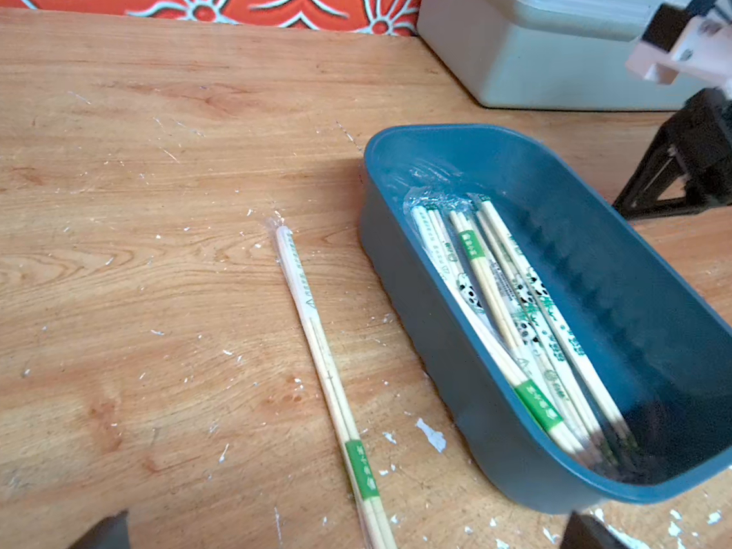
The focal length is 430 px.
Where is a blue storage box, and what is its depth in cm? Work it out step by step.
Pixel: (685, 379)
Opposite edges: (459, 125), (666, 499)
Apparent size = √((666 - 459)² + (499 - 125)²) = 427 px
Actual size ≈ 25.0 cm
Distance from the camera = focal length × actual size / apparent size = 430 × 25.0 / 427 = 25.2 cm
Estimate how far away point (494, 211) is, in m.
0.349
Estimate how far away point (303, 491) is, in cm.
20.6
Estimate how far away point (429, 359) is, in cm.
25.3
